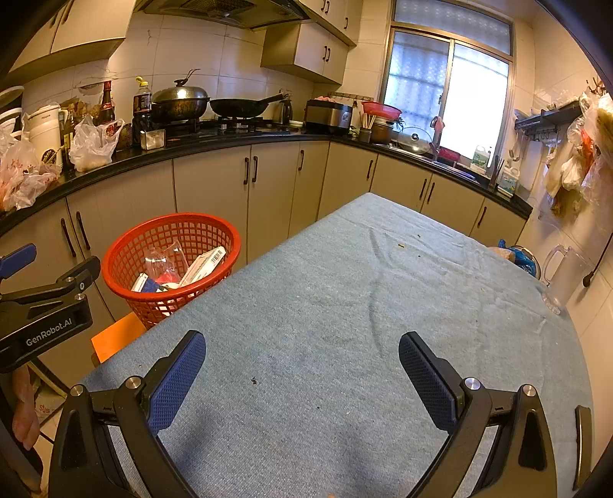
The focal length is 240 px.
How far does the camera sit from the point at (333, 90)?
A. 8.10 m
B. 1.74 m
C. 3.75 m
D. 17.48 m
B. 1.74 m
Please report the distance between the lens and the point at (368, 173).
A. 1.45 m
B. 0.66 m
A. 1.45 m
depth from camera for the point at (429, 254)
A. 0.38 m
B. 0.18 m
C. 0.04 m
D. 0.08 m
A. 0.38 m
Quick one: depth of the point at (279, 81)?
A. 0.95 m
B. 1.46 m
B. 1.46 m
Q: distance between the point at (279, 81) and the point at (429, 254)?
A. 1.85 m
B. 0.43 m
C. 0.89 m
D. 3.83 m
A. 1.85 m
